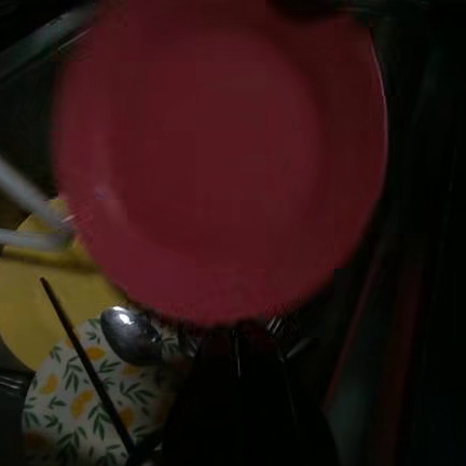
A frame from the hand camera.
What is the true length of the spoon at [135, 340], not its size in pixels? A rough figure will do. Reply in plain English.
65 mm end to end.
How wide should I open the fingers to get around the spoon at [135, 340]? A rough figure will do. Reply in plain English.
I'd say 38 mm.
